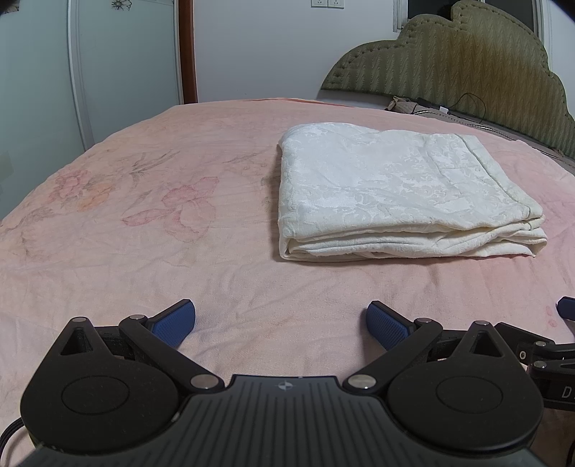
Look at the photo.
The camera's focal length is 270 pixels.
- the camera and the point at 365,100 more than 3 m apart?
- No
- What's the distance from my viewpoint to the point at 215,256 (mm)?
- 167 mm
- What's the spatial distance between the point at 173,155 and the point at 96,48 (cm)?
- 85.2 cm
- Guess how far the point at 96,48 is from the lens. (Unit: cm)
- 59.1 cm
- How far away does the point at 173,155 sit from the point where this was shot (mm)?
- 306 mm
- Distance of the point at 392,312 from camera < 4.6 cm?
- No
